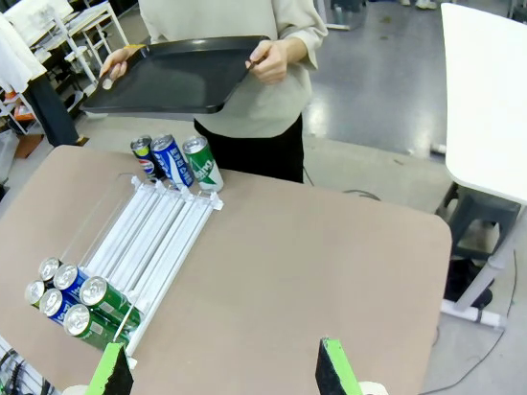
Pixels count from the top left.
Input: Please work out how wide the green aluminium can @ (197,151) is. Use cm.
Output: approx. 5 centimetres
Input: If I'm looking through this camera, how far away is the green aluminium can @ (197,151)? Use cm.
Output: approx. 65 centimetres
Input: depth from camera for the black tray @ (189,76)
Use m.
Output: approx. 0.61 metres
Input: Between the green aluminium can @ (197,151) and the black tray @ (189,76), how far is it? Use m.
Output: approx. 0.15 metres
